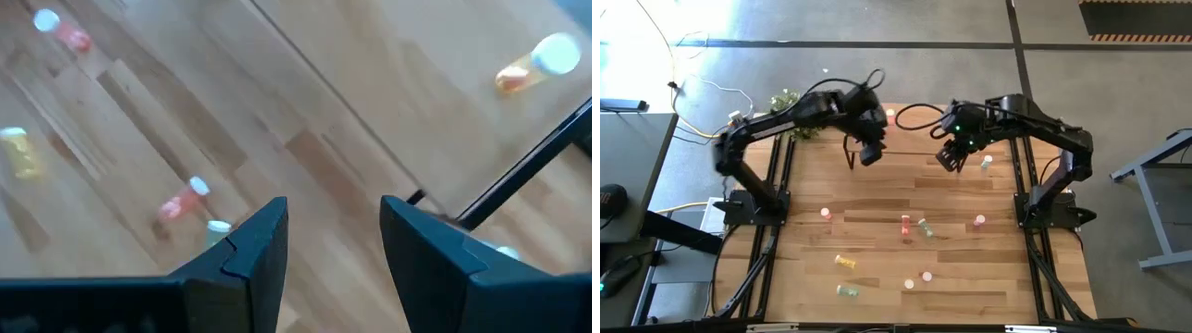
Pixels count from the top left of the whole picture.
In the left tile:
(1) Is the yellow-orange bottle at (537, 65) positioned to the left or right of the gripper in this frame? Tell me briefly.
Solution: In this image, the yellow-orange bottle at (537, 65) sits on the gripper's right.
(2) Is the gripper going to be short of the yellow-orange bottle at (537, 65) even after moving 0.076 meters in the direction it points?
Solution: Yes.
